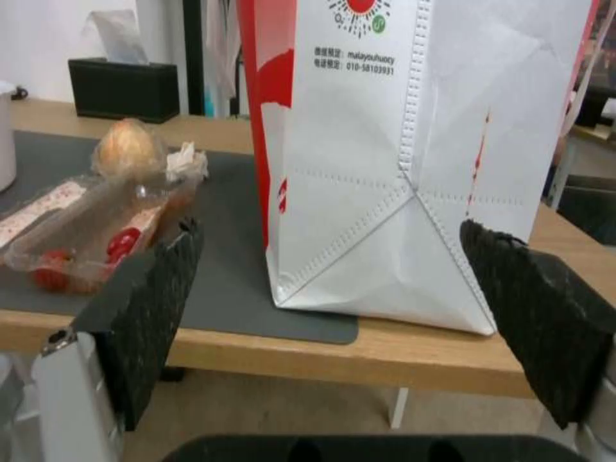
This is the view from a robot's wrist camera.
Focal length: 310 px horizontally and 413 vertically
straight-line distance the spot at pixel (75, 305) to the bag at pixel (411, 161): 0.30 metres.
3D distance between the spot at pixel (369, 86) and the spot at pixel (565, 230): 0.44 metres.
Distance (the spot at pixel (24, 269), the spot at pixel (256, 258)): 0.20 metres.
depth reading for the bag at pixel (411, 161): 0.23 metres.
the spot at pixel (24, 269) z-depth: 0.26 metres.
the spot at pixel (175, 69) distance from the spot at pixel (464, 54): 0.78 metres.
